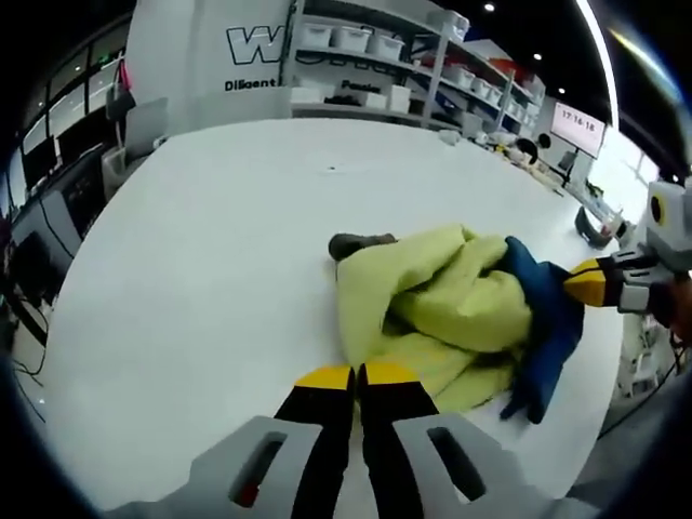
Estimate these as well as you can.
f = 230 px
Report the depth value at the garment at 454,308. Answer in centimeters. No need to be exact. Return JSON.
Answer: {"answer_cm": 13}
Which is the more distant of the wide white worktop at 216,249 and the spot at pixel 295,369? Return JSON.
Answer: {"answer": "wide white worktop at 216,249"}
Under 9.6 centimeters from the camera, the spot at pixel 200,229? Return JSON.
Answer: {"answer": false}
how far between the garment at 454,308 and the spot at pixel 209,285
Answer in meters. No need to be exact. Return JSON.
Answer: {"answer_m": 0.20}
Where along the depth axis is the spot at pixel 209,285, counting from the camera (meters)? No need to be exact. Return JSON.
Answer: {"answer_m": 0.18}
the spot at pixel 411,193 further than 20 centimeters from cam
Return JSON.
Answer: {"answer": true}
